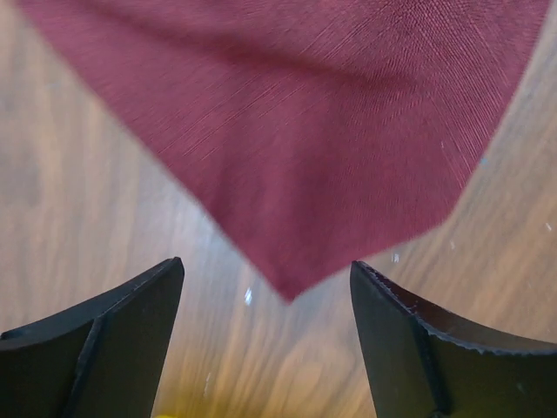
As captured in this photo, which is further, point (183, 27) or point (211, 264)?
point (211, 264)

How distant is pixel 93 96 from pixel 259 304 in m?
0.143

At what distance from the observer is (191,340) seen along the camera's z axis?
0.217 metres

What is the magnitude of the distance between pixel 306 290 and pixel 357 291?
67 millimetres

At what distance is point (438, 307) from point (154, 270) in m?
0.096

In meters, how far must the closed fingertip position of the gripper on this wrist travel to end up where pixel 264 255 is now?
0.043

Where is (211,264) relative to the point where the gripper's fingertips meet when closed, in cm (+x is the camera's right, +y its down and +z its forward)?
(-3.3, 0.6, 4.7)

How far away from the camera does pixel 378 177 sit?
6.71 inches

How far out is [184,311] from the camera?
20.9 centimetres

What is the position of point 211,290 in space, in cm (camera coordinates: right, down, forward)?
(-4.4, 4.7, 20.2)

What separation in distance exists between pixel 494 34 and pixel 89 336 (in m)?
0.184

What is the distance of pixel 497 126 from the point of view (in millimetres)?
158

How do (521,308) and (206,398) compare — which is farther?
(206,398)

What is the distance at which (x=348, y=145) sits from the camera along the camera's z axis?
165mm

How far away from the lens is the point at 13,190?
7.34 inches

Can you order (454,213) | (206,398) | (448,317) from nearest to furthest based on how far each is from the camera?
(448,317) < (454,213) < (206,398)

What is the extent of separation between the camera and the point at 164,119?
0.167 metres

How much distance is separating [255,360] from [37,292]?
145 millimetres

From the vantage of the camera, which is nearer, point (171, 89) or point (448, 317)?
point (448, 317)

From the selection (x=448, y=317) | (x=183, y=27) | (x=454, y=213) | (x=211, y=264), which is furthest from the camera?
(x=211, y=264)

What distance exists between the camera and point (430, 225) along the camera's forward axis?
0.178 meters

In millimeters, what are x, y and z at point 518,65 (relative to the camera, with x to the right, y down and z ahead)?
(103, -64, 148)

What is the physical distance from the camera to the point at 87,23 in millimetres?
153

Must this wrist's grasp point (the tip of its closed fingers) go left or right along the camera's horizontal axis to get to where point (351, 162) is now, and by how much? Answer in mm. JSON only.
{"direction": "right", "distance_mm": 41}

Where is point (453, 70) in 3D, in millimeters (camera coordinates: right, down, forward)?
(76, -63, 150)

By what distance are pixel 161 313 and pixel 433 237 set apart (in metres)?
0.139

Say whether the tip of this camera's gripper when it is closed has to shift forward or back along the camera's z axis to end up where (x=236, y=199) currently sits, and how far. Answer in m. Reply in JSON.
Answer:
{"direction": "forward", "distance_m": 0.031}
